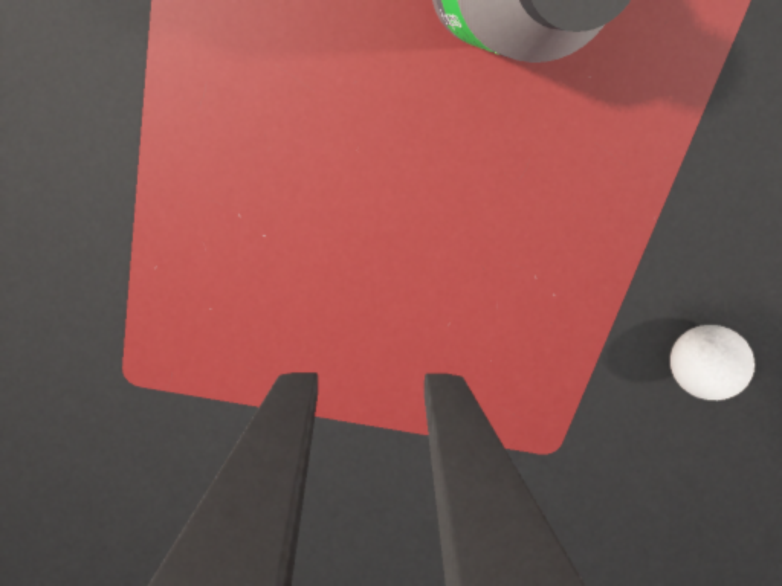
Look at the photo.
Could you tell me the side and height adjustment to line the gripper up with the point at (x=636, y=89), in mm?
The alignment correction needed for the point at (x=636, y=89) in the gripper's frame is 122 millimetres right and 15 millimetres up.

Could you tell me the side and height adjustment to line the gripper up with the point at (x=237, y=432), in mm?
The alignment correction needed for the point at (x=237, y=432) in the gripper's frame is 81 millimetres left and 174 millimetres down.

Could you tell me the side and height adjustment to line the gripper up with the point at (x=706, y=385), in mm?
The alignment correction needed for the point at (x=706, y=385) in the gripper's frame is 168 millimetres right and 126 millimetres down.

